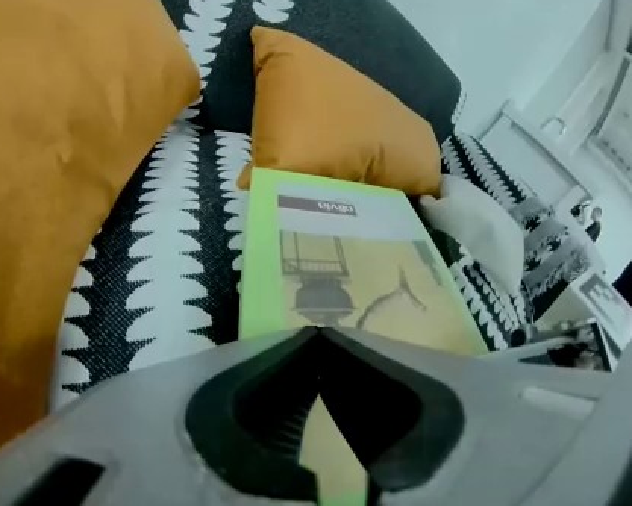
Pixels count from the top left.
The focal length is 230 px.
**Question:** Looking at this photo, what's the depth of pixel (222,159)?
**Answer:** 21.6 cm

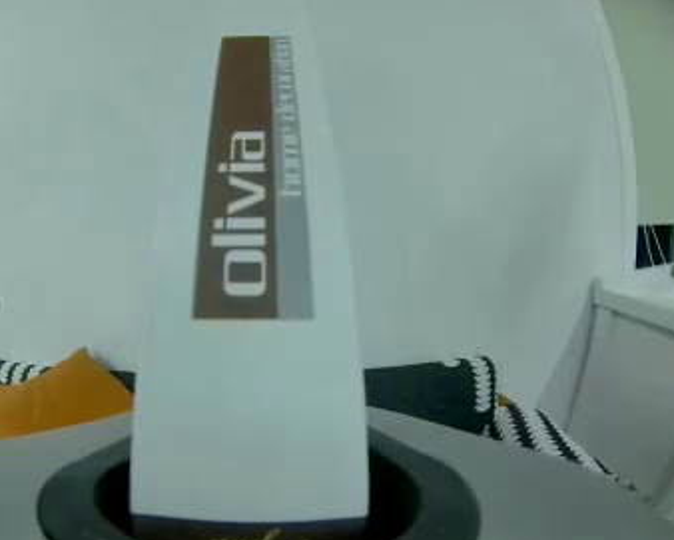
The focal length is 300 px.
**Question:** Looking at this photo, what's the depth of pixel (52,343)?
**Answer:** 57.5 cm

